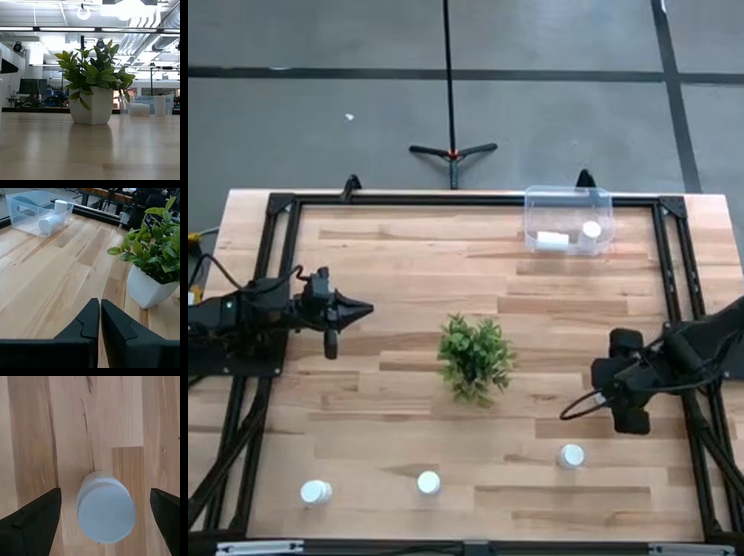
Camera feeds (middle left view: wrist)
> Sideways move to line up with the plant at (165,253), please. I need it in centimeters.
9.7 centimeters right
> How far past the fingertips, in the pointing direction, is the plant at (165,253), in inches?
4.8 inches
